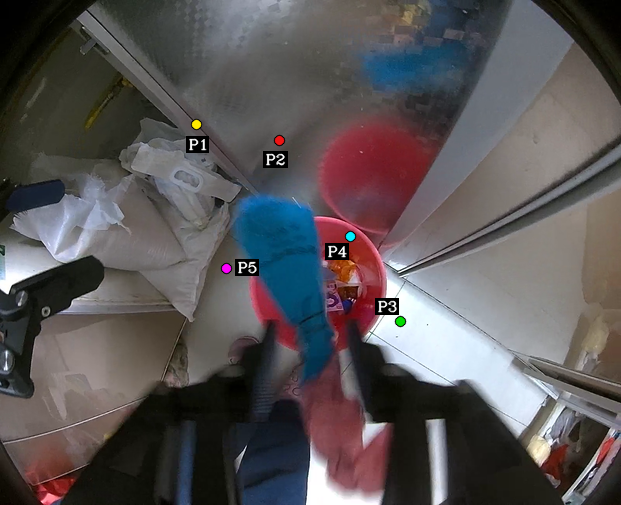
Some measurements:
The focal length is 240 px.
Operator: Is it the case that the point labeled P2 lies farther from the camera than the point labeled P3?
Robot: No.
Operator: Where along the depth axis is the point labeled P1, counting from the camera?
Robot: About 25 cm.
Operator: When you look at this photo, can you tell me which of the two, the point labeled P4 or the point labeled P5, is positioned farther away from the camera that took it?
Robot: The point labeled P5.
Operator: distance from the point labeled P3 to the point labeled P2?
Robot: About 45 cm.
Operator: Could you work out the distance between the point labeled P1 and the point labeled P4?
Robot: About 28 cm.
